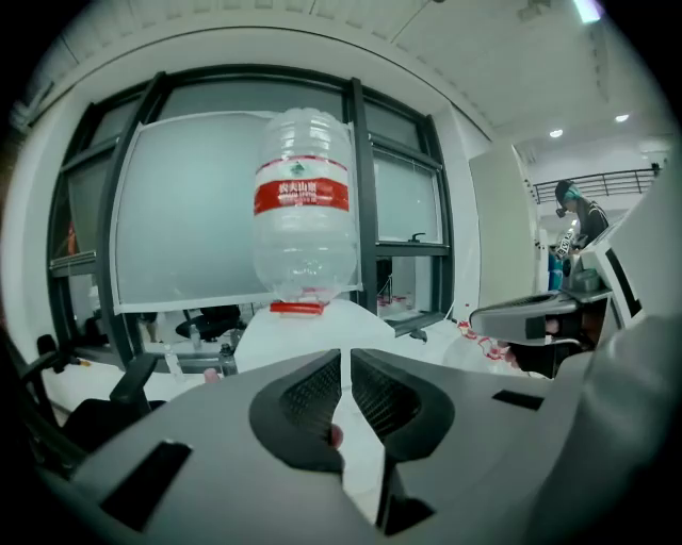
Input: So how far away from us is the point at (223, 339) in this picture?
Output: I'd estimate 107.9 centimetres.
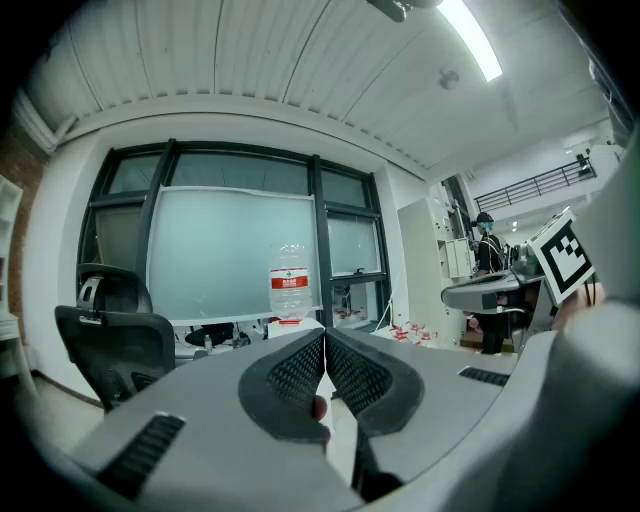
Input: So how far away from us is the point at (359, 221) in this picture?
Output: I'd estimate 184.5 centimetres.
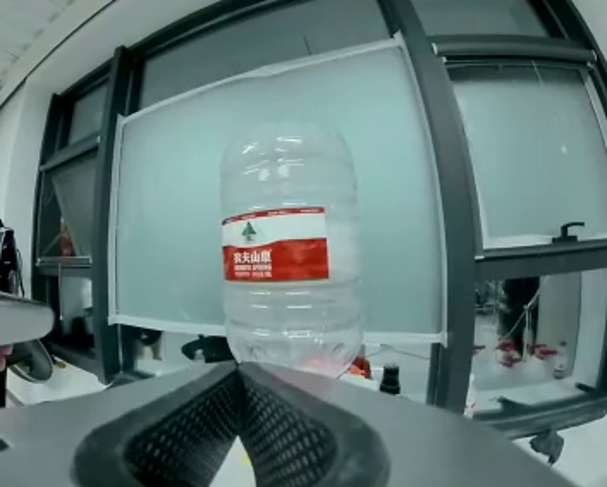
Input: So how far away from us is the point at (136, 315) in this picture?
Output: I'd estimate 115.3 centimetres.
